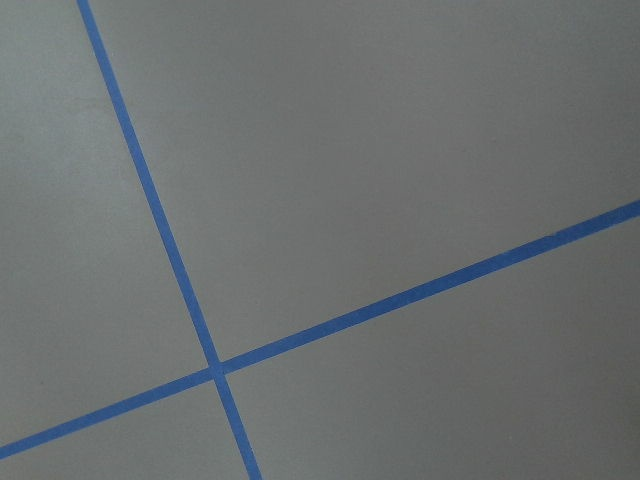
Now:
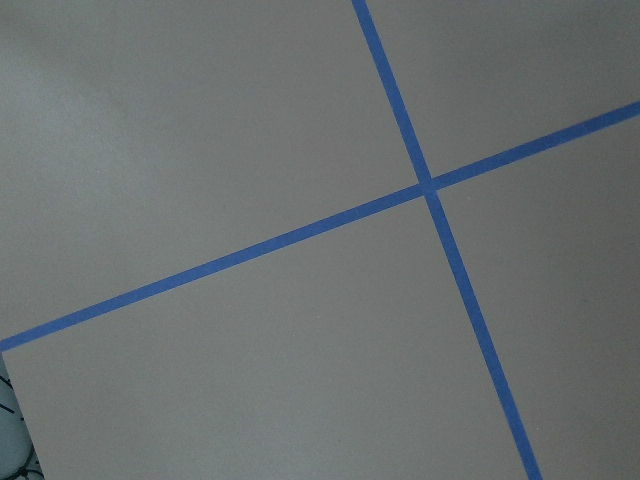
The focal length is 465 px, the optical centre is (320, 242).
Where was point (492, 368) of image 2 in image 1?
out of view
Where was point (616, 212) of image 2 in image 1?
[396, 402]
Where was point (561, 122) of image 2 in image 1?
[338, 309]
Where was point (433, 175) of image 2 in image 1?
[222, 359]
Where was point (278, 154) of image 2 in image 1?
[84, 336]
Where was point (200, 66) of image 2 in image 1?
[17, 251]
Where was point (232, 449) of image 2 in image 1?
out of view
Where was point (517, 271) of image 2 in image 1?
[303, 459]
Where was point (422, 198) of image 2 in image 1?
[211, 382]
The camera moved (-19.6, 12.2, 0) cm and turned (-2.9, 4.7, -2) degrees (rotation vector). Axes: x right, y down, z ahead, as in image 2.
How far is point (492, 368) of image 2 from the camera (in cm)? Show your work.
In image 1: out of view, so can't triangulate
Estimated depth ≈ 35.7 cm
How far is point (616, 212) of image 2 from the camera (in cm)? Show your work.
In image 1: (396, 402)
Lens distortion: small
Without the rotation = (396, 402) rotated by (2.9, -4.7, 2) degrees = (351, 377)
Disparity in x = 351 - 616 = -265 px
Pixels from centre = 351 - 320 = 31 px
Depth = (focal length · move right - pixels from centre · move ahead) / disparity = (465 · (-19.6) - 31 · 0) / (-265) = (-9114 - 0) / (-265) = -9114 / (-265) = 34.4 cm
